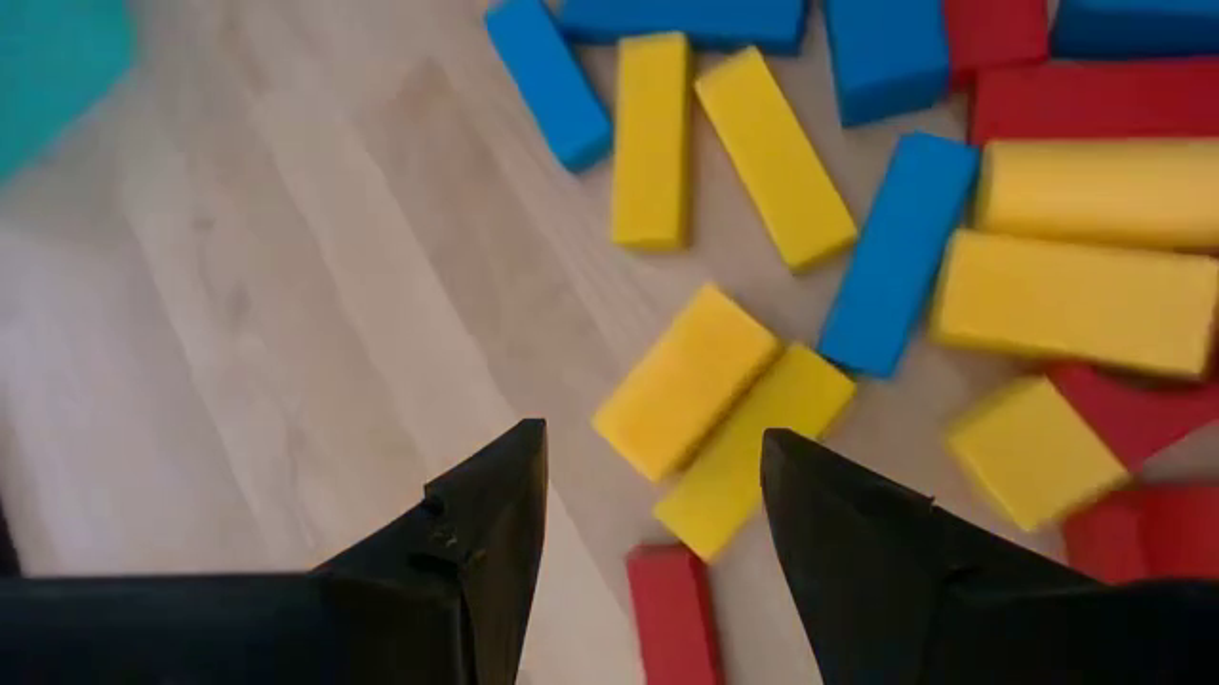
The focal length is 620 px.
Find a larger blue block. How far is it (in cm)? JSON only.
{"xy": [536, 54], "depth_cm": 24.0}
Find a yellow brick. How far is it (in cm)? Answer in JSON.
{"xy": [1111, 305], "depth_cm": 15.7}
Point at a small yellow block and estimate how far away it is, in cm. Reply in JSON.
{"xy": [797, 398], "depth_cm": 19.4}
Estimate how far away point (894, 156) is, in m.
0.193
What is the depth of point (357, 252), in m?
0.278
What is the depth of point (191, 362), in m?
0.307
